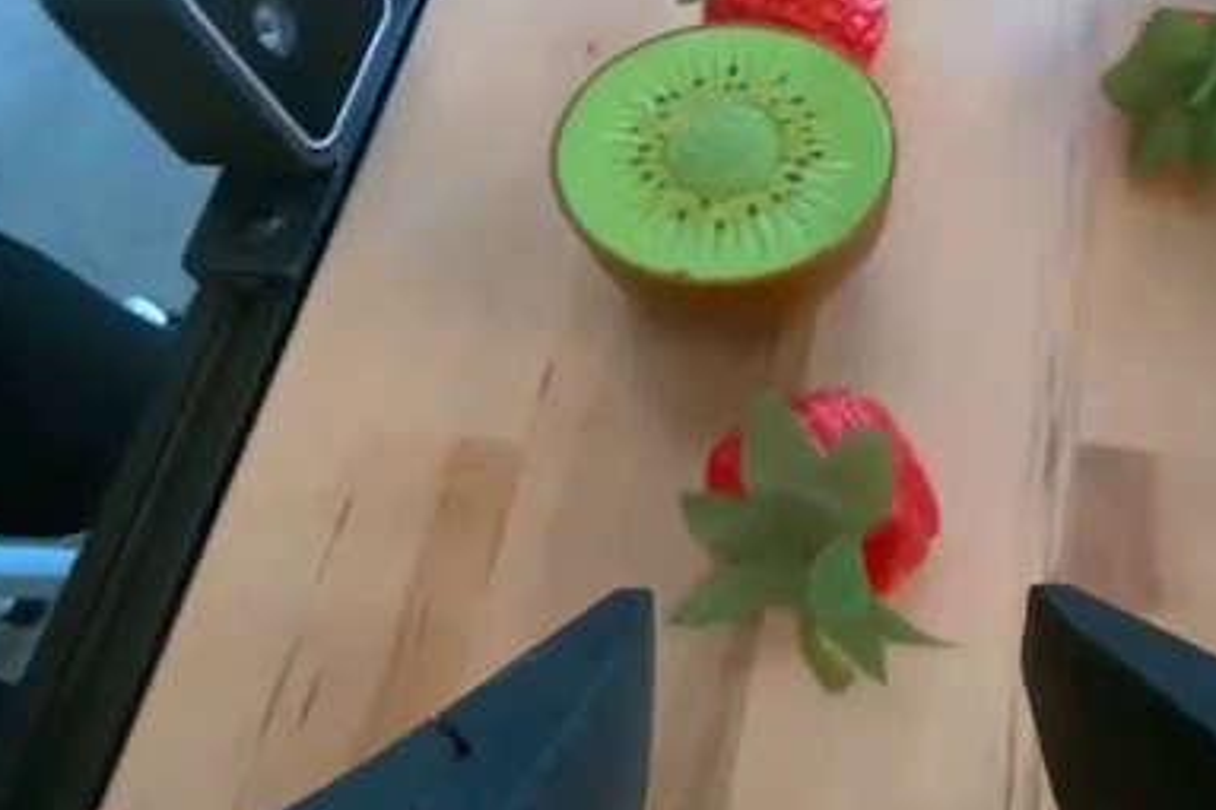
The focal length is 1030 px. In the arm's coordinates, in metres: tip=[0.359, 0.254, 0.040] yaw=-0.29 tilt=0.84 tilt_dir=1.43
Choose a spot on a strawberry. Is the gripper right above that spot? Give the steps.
Strawberry: at (814, 509)
Going straight down, the gripper lands at: (881, 706)
Error right in the image ≈ -0.007 m
Error up in the image ≈ 0.019 m
Image right, in the arm's axes = (cos(yaw), sin(yaw)) = (cos(-0.29), sin(-0.29)) = (0.958, -0.286)
Image up, in the arm's axes = (-sin(yaw), cos(yaw)) = (0.286, 0.958)
Move = error right × image right + error up × image up = -0.007 × (0.958, -0.286) + 0.019 × (0.286, 0.958) = (-0.001, 0.020) m
New position = tip + move = (0.359, 0.254) + (-0.001, 0.020) = (0.358, 0.274) m
Distance to move = √((-0.001)² + 0.020²) = 0.02002 m
Lined up (within 0.02 m)? 0.02002 ≥ 0.02, so no
